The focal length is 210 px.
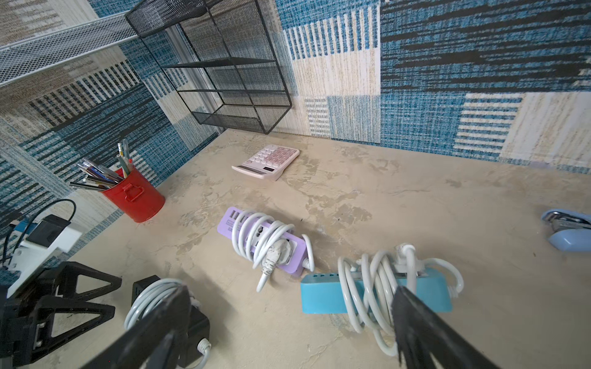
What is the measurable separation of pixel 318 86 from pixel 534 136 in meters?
0.401

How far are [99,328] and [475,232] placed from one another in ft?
2.091

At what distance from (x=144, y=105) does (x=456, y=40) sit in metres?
0.804

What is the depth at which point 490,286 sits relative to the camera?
0.251 m

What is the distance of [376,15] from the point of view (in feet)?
1.173

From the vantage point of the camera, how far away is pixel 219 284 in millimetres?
361

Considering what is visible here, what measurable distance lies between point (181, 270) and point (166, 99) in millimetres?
564

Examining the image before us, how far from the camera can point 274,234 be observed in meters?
0.314

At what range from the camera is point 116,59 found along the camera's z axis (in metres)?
0.591

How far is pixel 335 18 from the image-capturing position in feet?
1.300

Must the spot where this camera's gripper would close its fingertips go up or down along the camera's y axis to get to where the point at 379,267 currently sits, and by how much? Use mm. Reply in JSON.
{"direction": "down", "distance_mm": 38}

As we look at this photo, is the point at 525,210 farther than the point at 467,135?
No

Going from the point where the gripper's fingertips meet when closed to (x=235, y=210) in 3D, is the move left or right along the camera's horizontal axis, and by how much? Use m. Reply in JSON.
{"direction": "left", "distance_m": 0.102}

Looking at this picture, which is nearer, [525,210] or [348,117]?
[525,210]

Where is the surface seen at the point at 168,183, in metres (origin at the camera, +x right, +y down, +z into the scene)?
(-0.397, 0.002, 0.666)

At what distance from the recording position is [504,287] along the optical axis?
24.7 cm

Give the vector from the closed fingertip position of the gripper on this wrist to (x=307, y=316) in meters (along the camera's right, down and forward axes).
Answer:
(0.020, 0.122, 0.192)

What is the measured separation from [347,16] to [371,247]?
38.6 cm

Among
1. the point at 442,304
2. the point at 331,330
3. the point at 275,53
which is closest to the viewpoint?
the point at 442,304

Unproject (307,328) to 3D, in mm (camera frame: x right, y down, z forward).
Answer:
(21, 182, 278)

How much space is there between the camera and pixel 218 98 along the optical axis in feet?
2.480

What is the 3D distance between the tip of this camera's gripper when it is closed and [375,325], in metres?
0.174

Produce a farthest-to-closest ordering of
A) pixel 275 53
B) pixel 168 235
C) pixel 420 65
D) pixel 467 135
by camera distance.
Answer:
pixel 275 53, pixel 168 235, pixel 467 135, pixel 420 65

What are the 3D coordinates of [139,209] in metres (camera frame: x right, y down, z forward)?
(-0.395, 0.065, 0.538)

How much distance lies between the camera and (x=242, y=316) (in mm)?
313

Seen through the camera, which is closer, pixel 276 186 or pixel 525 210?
pixel 525 210

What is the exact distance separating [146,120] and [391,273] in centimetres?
79.0
